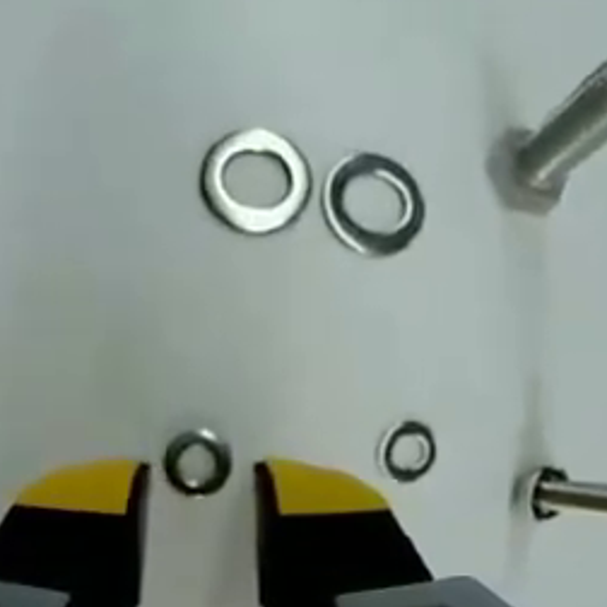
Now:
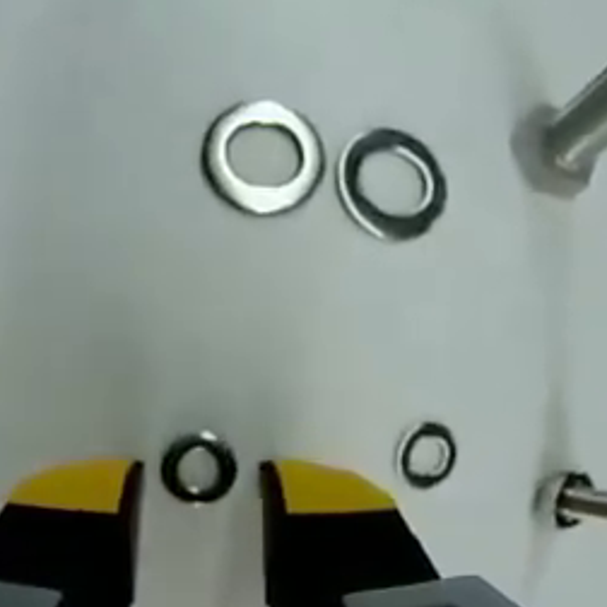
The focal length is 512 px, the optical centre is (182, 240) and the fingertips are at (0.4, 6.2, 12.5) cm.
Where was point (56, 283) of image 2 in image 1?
[64, 298]
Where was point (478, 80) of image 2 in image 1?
[456, 104]
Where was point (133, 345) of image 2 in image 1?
[136, 354]
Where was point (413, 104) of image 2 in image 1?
[395, 129]
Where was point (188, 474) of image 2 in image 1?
[187, 469]
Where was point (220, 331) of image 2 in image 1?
[216, 340]
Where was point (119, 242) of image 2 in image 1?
[123, 259]
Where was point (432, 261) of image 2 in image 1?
[412, 274]
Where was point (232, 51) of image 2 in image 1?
[226, 82]
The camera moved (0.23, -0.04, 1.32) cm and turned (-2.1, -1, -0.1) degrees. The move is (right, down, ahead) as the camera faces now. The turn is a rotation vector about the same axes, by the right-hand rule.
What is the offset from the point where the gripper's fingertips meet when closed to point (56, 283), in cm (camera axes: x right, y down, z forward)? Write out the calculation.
In image 1: (64, 298)
Lens distortion: small
Without the rotation = (64, 298) rotated by (2.1, 1, 0.1) degrees = (74, 279)
Disparity in x = 74 - 56 = 18 px
Pixels from centre = 74 - 182 = -108 px
Depth = (focal length * move right - pixels from centre * move ahead) / disparity = (512 * 0.23 - (-108) * 1.32) / 18 = (117.76 - (-142.56)) / 18 = 260.32 / 18 = 14.5 cm
Right of the camera = (x - centre x) * depth / focal length = (56 - 182) * 14.5 / 512 = -3.6 cm
Down from the camera = (y - centre y) * depth / focal length = (283 - 240) * 14.5 / 512 = 1.2 cm
Offset = (right, down, depth) - fingertips = (-3.6, 1.2, 14.5) - (0.4, 6.2, 12.5) = (-4.0, -5.0, 2.0) cm
Between the fingers? no
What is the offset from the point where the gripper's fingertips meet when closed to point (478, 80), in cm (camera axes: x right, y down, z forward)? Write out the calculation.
In image 1: (456, 104)
Lens distortion: too large to triangulate
Estimated depth ~ 15.2 cm
Right of the camera ~ 10.4 cm
Down from the camera ~ -5.6 cm
Offset = (right, down, depth) - fingertips = (10.4, -5.6, 15.2) - (0.4, 6.2, 12.5) = (10.0, -11.8, 2.7) cm
Between the fingers? no
